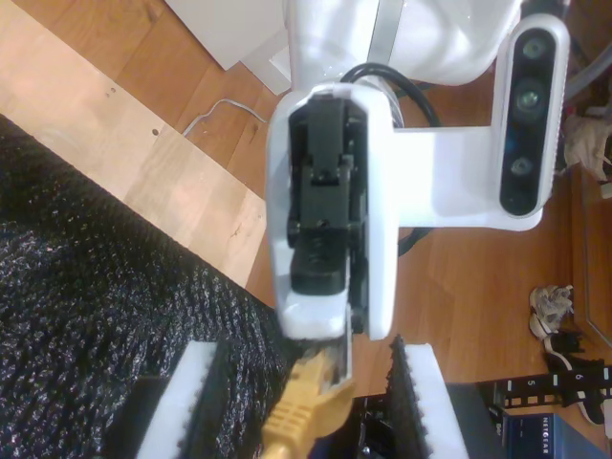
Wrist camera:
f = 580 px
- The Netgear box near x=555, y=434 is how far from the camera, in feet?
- 1.6 feet
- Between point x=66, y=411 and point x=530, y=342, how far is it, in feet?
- 9.6 feet
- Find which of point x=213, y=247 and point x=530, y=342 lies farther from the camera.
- Point x=530, y=342
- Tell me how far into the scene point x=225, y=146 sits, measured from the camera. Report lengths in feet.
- 6.3 feet
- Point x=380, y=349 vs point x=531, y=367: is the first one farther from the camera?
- Nope
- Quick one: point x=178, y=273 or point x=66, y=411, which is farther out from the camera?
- Point x=178, y=273
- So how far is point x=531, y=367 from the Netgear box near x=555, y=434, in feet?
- 8.8 feet
